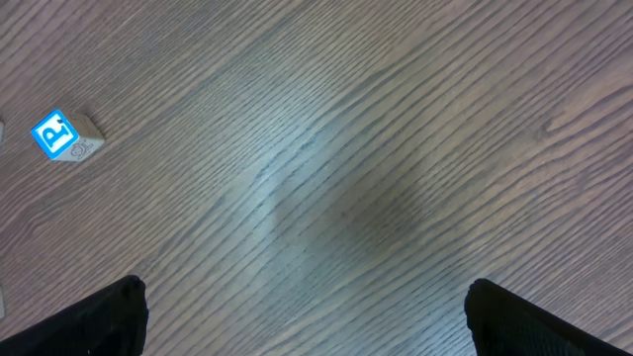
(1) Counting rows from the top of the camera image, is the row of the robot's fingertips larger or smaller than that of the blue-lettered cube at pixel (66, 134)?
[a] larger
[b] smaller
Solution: [a]
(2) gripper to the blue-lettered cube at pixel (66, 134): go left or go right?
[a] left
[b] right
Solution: [a]
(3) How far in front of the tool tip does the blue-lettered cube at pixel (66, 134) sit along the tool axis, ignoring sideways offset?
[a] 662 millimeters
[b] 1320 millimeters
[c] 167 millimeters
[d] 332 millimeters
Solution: [c]
